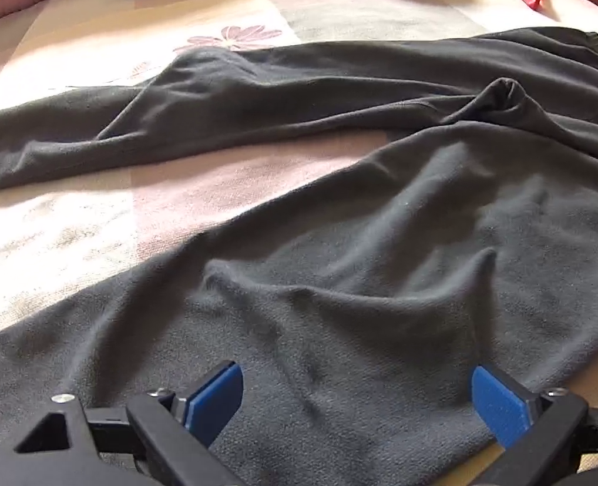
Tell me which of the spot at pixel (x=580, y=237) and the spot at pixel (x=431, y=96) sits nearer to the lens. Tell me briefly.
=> The spot at pixel (x=580, y=237) is closer to the camera.
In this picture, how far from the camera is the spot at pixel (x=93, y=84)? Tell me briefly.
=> Roughly 0.364 metres.
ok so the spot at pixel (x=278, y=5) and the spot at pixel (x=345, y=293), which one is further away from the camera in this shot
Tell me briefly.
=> The spot at pixel (x=278, y=5) is further away.
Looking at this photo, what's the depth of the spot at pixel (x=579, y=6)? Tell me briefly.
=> Close to 0.630 metres.
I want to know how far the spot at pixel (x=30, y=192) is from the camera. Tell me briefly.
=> I'd say 0.256 metres.
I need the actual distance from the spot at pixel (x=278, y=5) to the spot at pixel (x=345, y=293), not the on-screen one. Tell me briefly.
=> It comes to 0.426 metres.
